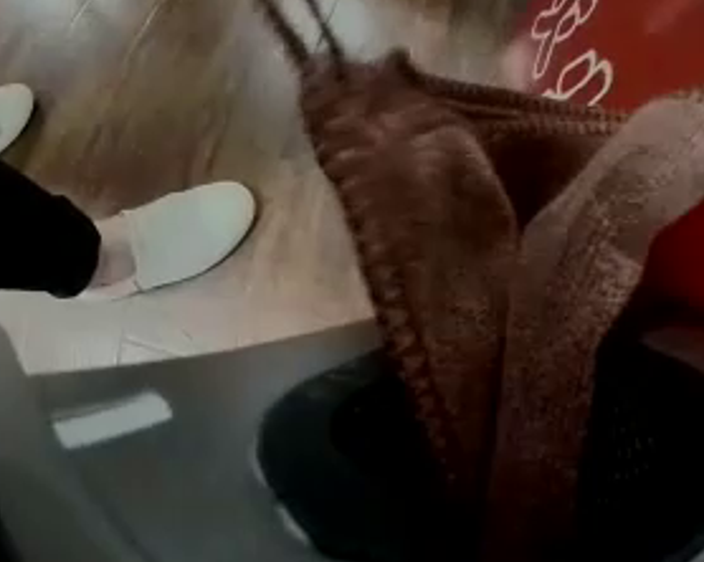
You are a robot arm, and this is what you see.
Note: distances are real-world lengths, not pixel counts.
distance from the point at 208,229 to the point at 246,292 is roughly 3.3 inches
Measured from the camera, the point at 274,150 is 20.3 inches away.
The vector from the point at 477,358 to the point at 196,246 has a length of 17.9 inches.
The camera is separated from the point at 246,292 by 19.9 inches.
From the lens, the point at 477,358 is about 3.4 inches away.
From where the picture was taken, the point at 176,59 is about 20.6 inches away.
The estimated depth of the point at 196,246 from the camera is 19.1 inches.
